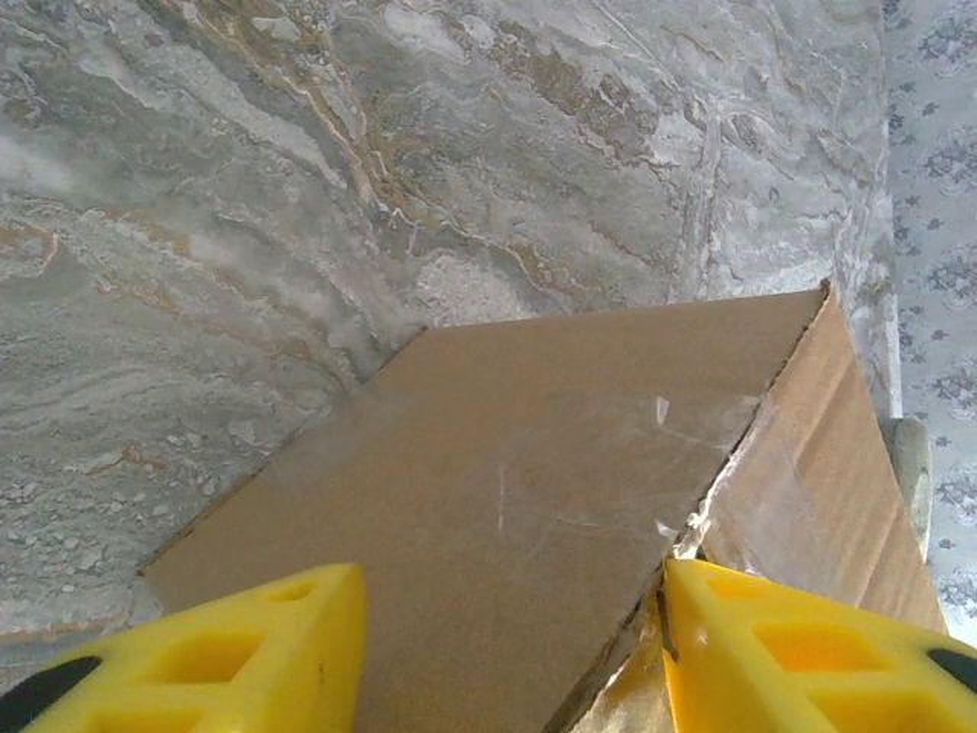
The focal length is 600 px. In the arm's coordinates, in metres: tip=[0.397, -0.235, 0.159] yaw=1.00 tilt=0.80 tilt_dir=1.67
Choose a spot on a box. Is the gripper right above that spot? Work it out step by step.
Box: pixel (510, 480)
Spot straight below the gripper: (504, 592)
Error right in the picture ~ 0.019 m
Error up in the picture ~ 0.012 m
Picture right, in the arm's axes = (cos(yaw), sin(yaw)) = (cos(1.00), sin(1.00)) = (0.540, 0.841)
Picture up, in the arm's axes = (-sin(yaw), cos(yaw)) = (-0.841, 0.540)
Move = error right * picture right + error up * picture up = 0.019 * (0.540, 0.841) + 0.012 * (-0.841, 0.540) = (0.000, 0.022) m
Goal = tip + move = (0.397, -0.235) + (0.000, 0.022) = (0.397, -0.213) m
Length of the move = sqrt(0.000**2 + 0.022**2) = 0.022 m
Lined up (within 0.02 m)? 0.022 >= 0.02, so no
